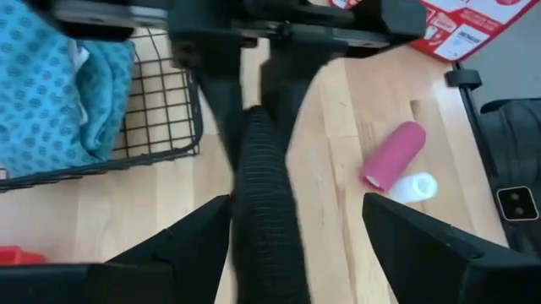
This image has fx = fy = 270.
Swiping the pink roll-like tube away from the gripper: right or left, from the camera's view? Right
To remove the pink roll-like tube from the shot by discarding one half, right or left, which half goes? Right
